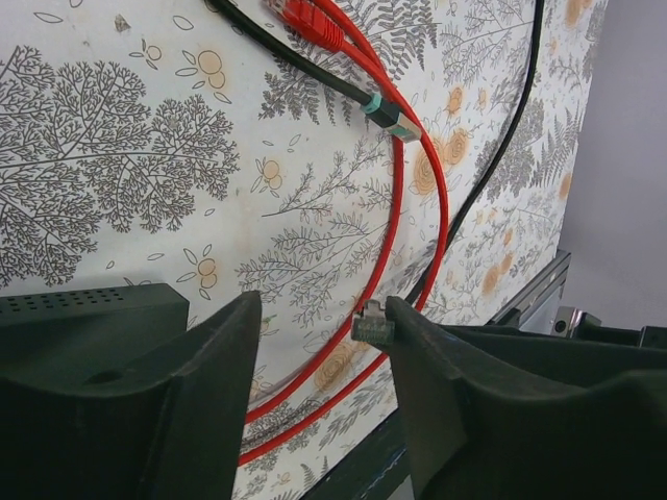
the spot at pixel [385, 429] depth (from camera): 40.3 centimetres
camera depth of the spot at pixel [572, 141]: 54.5 centimetres
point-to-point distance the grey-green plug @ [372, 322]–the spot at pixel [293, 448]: 22.6 centimetres
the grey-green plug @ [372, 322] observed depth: 12.1 centimetres
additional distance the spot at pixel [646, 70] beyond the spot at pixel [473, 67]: 19.2 centimetres
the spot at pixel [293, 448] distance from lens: 30.5 centimetres
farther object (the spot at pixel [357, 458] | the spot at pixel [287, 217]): The spot at pixel [357, 458]
